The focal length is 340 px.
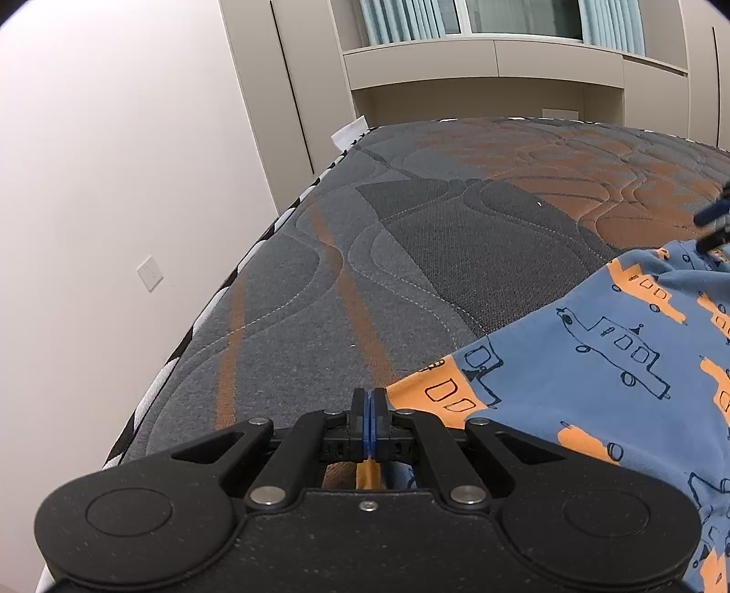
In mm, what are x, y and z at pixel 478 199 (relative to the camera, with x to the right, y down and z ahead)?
(144, -152, 420)

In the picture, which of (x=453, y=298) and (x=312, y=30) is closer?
(x=453, y=298)

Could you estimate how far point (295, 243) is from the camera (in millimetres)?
409

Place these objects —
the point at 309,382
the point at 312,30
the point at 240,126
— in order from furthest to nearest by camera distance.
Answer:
the point at 240,126 → the point at 312,30 → the point at 309,382

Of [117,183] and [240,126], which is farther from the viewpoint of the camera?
[240,126]

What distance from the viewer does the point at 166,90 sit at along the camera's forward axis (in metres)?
0.958

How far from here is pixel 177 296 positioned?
1168mm

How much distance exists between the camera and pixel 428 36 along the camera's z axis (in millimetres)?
1429

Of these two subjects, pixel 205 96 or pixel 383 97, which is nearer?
pixel 205 96

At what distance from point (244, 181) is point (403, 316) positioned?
5.153 ft

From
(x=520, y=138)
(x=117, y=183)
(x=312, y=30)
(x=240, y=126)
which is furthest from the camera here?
(x=240, y=126)

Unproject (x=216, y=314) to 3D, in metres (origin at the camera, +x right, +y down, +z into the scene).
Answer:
(-0.156, 0.000, 0.320)

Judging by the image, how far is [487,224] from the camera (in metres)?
0.362

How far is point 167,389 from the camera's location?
9.83 inches

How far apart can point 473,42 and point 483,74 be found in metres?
0.165

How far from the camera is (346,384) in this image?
0.222 meters

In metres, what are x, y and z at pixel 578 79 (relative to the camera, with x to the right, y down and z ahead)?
(0.975, -1.098, 1.080)

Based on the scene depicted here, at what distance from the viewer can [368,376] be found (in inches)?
8.86

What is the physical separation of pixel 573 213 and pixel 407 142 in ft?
1.689

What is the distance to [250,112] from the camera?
1480mm

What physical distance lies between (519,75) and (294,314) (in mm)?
1577

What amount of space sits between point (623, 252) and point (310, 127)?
1605 millimetres

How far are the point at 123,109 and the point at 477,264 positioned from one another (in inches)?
50.58
